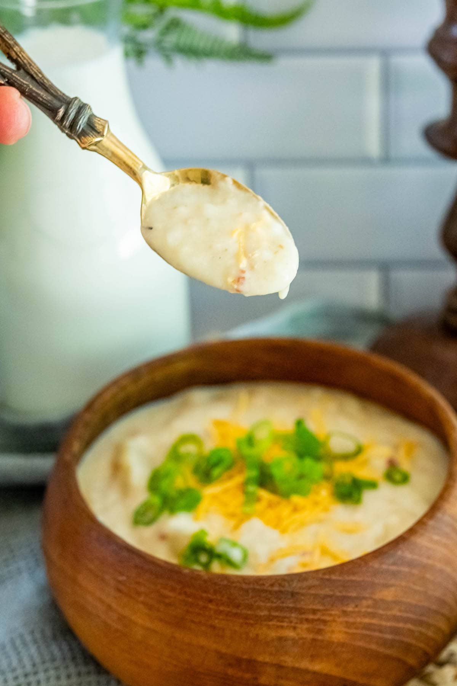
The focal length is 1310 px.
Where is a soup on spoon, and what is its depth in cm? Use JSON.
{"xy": [218, 233], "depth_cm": 38.5}
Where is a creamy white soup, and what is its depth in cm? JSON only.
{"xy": [262, 476], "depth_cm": 45.7}
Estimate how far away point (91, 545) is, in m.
0.415
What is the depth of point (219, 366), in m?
0.513
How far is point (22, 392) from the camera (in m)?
0.516
